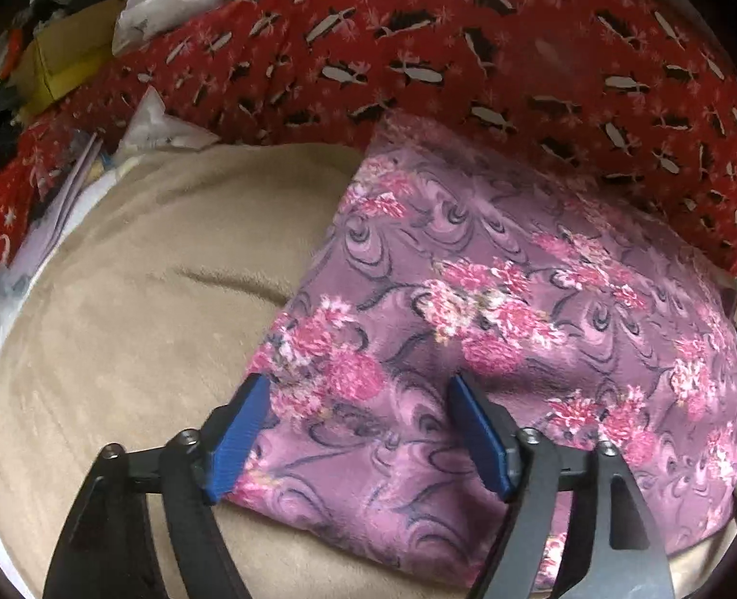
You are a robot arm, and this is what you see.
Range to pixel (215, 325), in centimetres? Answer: That's 14.3 cm.
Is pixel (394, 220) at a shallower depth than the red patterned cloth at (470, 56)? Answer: yes
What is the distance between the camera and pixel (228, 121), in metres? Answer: That's 0.279 m.
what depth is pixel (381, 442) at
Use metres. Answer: Somewhere near 0.103 m.
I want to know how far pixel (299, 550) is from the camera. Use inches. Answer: Approximately 3.2 in.
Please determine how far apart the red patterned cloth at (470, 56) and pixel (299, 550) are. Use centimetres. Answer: Estimated: 34.3 cm.
